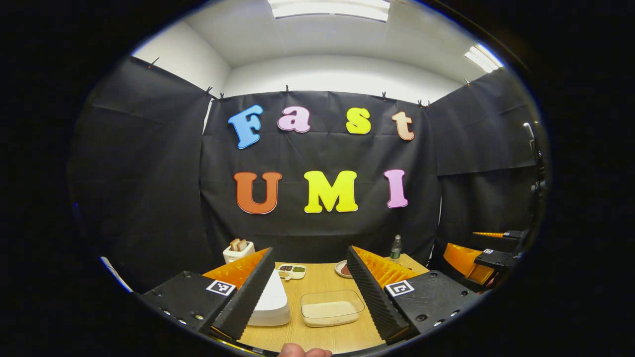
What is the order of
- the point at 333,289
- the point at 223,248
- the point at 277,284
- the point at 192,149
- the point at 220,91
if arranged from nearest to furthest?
1. the point at 277,284
2. the point at 333,289
3. the point at 192,149
4. the point at 223,248
5. the point at 220,91

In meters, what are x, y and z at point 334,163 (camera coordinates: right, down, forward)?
(0.109, -0.125, 0.991)

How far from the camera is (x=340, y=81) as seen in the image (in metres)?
1.082

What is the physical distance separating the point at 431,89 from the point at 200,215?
7.424 ft

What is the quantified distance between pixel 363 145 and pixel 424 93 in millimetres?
939

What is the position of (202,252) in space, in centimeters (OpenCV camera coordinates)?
(-75.2, 53.1, 73.2)

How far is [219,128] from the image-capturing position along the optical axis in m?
0.934

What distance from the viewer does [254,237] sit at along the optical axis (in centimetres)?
89.1

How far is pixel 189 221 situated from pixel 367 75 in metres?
1.916

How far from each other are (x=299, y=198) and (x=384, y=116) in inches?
34.78

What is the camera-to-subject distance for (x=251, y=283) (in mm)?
74

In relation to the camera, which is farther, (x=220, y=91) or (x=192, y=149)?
(x=220, y=91)

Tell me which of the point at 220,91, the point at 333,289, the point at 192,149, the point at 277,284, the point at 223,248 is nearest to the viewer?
the point at 277,284

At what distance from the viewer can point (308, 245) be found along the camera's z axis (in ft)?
2.991

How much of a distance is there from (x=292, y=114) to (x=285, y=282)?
1.135 meters

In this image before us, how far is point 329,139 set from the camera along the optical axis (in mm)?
1003

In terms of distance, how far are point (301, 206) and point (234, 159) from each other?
56.7 cm

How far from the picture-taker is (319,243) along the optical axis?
91.6 centimetres

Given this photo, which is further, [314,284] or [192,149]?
[192,149]

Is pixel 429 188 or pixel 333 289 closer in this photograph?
pixel 333 289

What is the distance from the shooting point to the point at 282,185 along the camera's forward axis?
95.5cm

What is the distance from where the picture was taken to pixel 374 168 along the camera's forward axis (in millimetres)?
974

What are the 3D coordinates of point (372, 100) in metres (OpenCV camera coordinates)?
(0.417, -0.682, 0.999)
